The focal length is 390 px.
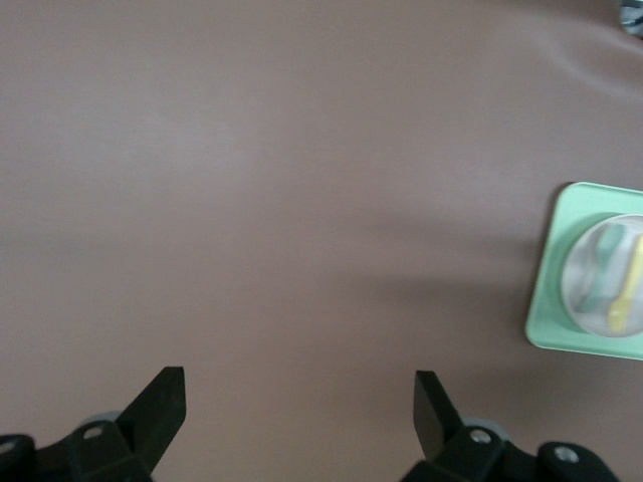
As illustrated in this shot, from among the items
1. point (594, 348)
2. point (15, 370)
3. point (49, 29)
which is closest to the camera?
point (49, 29)

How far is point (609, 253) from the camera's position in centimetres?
59.9

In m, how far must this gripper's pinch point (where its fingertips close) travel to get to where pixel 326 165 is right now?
0.435

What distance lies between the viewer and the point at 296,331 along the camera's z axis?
597mm

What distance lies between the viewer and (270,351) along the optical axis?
0.600m

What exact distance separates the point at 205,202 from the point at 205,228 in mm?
38

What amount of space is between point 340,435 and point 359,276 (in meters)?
0.266

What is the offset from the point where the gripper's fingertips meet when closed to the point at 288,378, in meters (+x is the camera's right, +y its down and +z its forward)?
(-0.046, 0.146, 0.444)

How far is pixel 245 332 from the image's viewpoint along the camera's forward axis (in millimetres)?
593

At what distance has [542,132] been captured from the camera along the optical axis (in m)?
0.573

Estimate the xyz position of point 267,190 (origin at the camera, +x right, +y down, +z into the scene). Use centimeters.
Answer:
(-8.2, -7.9, 56.2)

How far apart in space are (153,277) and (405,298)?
0.379 meters

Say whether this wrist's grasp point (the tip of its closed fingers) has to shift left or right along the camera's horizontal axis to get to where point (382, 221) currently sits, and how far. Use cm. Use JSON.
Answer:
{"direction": "right", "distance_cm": 9.6}

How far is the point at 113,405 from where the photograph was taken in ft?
1.964

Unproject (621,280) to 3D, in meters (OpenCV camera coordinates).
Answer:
(0.464, 0.055, 0.603)

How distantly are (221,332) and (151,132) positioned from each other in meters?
0.307

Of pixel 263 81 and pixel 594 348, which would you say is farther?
pixel 594 348

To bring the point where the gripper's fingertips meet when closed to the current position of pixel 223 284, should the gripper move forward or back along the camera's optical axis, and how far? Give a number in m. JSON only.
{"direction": "forward", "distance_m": 0.415}

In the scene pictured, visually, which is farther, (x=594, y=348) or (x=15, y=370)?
(x=594, y=348)

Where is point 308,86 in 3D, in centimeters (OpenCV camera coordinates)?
(-2.2, -22.2, 54.3)

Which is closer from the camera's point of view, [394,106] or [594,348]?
[394,106]

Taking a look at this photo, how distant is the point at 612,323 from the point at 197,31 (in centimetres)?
75.6

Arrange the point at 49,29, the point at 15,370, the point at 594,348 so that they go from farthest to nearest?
the point at 594,348
the point at 15,370
the point at 49,29

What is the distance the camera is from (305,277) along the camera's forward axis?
58.4 centimetres

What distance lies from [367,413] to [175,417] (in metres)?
0.539

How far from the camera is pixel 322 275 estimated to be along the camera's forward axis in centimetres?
58.5

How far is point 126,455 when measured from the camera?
0.097 m
